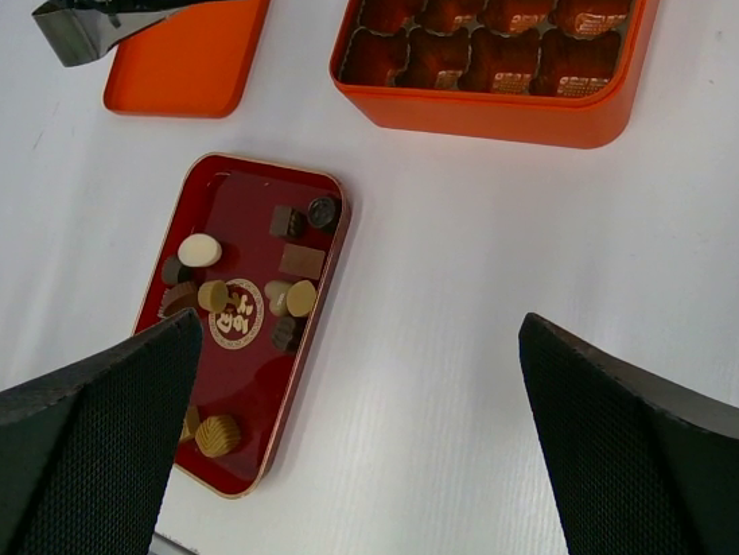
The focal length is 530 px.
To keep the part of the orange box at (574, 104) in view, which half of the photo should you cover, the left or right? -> left
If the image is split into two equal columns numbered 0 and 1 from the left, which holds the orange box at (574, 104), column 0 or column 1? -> column 1
